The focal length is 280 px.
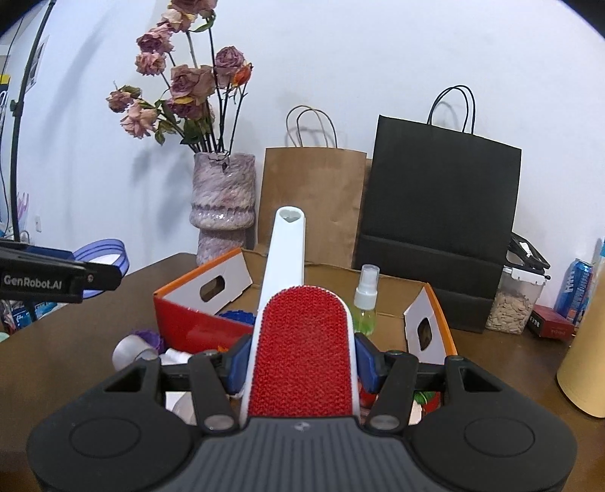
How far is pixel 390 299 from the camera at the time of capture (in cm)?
45.4

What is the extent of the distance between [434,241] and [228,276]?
0.341 m

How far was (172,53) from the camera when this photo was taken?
1.769ft

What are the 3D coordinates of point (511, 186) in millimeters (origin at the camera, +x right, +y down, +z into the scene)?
(337, -141, 347)

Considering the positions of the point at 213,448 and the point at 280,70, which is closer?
the point at 213,448

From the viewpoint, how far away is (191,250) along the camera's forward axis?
70.5 centimetres

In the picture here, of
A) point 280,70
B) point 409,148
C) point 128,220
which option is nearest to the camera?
point 409,148

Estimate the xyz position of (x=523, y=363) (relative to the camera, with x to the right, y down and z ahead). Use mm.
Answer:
(356, 146, 333)

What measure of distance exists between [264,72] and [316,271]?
46.2 cm

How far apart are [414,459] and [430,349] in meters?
0.291

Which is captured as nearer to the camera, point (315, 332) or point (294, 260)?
point (315, 332)

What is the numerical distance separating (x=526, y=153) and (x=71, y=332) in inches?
34.22

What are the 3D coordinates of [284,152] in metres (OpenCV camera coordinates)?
(-0.038, -0.239, 0.518)

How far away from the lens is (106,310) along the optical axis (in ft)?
1.211

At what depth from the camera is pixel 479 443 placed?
42 mm

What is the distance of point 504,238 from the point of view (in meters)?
0.374

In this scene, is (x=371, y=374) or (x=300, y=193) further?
(x=300, y=193)

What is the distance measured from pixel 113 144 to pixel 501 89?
1072 mm

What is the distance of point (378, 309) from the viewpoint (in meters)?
0.465

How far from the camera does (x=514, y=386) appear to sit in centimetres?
28.5

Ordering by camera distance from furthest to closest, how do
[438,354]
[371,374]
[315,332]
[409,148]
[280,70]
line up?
[280,70] > [409,148] > [438,354] > [315,332] > [371,374]

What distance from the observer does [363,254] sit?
459mm

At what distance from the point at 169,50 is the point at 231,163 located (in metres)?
0.260
